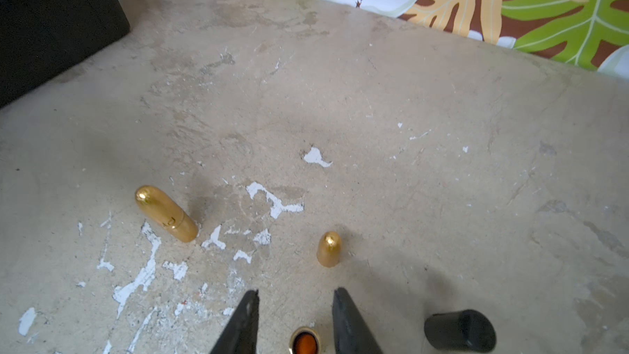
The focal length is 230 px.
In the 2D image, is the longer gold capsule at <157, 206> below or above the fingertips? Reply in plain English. In the 2D image, the longer gold capsule at <157, 206> is above the fingertips.
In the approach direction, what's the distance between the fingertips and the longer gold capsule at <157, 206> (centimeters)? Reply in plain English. Depth-wise, along the approach, the longer gold capsule at <157, 206> lies in front of the fingers by 7.3 centimeters.
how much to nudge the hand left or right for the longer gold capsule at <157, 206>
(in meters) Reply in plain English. To be in line with the longer gold capsule at <157, 206>, the fingertips should slide 0.097 meters to the left.
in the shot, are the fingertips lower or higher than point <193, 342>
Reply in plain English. In the shot, the fingertips appear higher than point <193, 342>.
